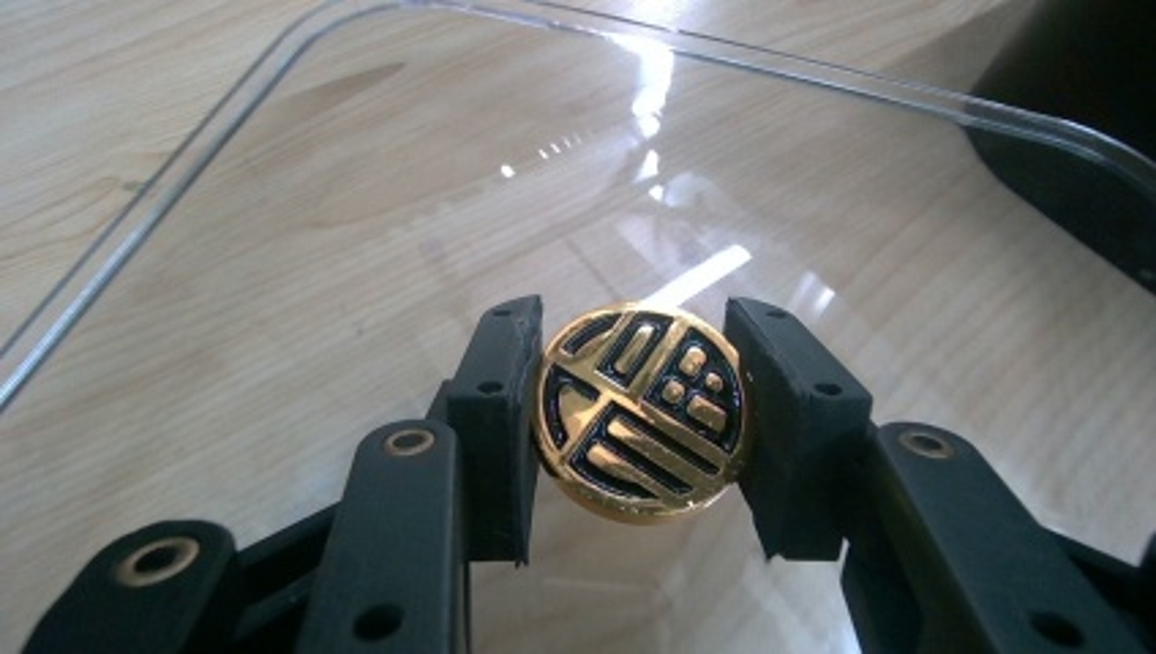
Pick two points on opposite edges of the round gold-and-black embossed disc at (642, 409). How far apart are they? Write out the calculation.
Physical size ≈ 3.3 cm
Edges: (642, 306), (642, 521)
Apparent size = 521 − 306 = 215 px
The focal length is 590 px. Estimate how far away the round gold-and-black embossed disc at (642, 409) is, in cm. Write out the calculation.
Distance from the camera = focal length × physical size / apparent size = 590 × 3.3 / 215 = 9.1 cm
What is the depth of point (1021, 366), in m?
0.160
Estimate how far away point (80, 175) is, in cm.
18.3
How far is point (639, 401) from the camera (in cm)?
9.0
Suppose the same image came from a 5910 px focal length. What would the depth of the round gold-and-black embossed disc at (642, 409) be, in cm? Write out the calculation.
Distance from the camera = focal length × physical size / apparent size = 5910 × 3.3 / 215 = 90.7 cm
